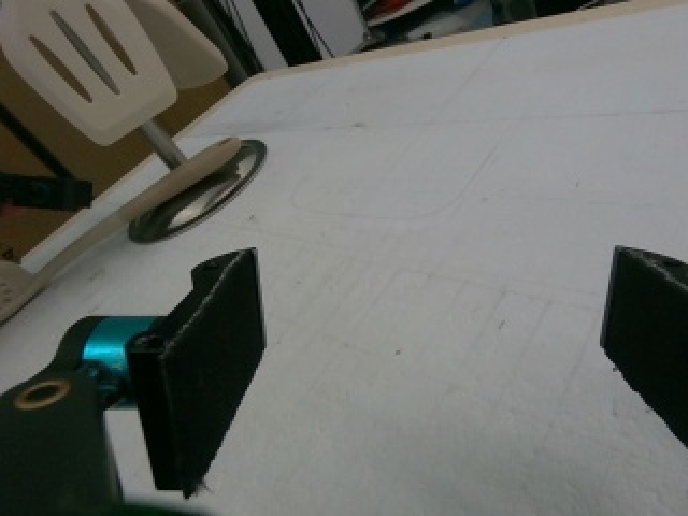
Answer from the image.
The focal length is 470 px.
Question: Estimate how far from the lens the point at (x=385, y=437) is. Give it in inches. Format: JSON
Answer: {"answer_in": 6.8}

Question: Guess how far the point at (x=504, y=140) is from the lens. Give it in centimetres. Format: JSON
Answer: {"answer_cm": 27.4}

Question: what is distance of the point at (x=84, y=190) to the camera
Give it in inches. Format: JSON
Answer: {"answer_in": 15.7}

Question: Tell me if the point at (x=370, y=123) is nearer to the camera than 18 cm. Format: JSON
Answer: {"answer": false}

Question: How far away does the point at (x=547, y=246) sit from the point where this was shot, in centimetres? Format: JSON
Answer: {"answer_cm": 20.0}

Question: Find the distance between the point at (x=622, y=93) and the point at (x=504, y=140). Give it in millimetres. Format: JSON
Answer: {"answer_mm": 70}

